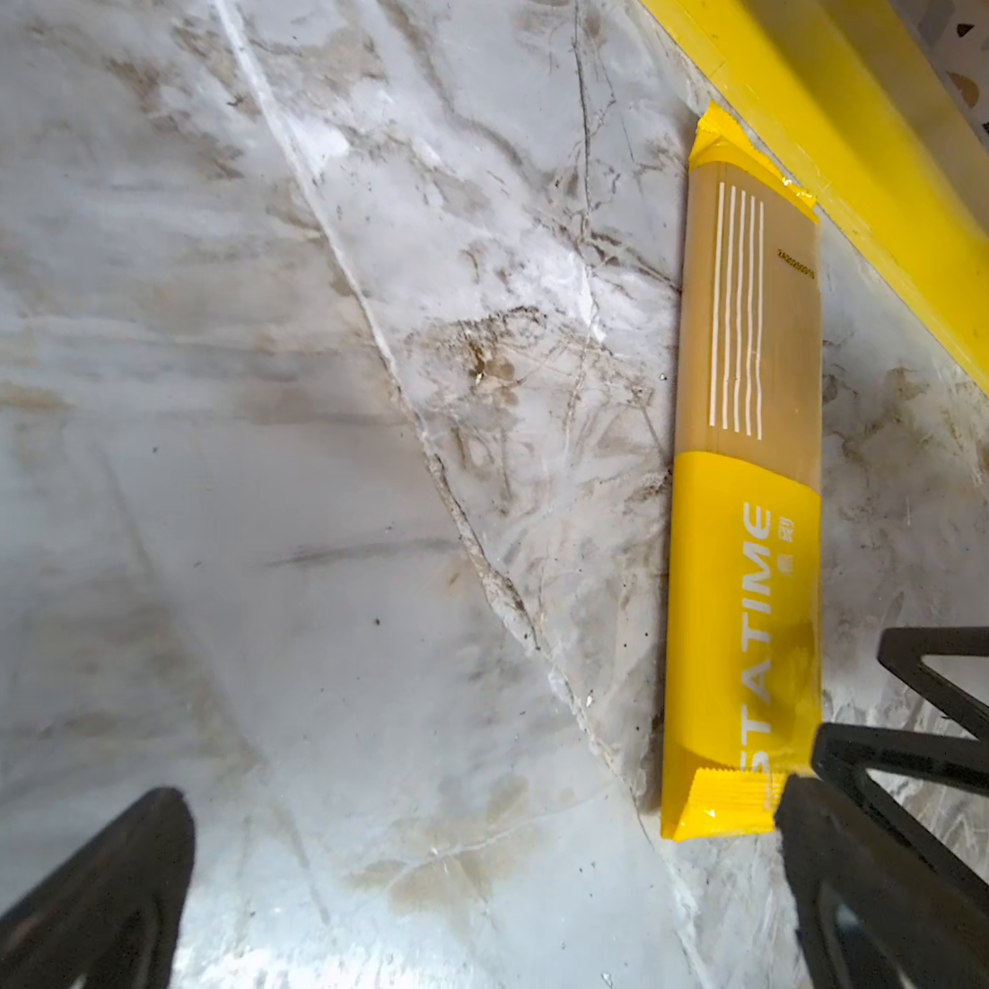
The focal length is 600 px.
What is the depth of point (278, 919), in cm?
14.9
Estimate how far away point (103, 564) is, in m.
0.141
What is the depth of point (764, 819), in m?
0.213
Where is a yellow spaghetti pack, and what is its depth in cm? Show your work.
Location: (748, 430)
Endpoints: (738, 833), (761, 154)
Size in the image = sqrt((761 - 738)^2 + (833 - 154)^2) = 679 px
Physical size ≈ 27.1 cm
Depth = focal length * physical size / size in the image = 600 * 27.1 / 679 = 23.9 cm
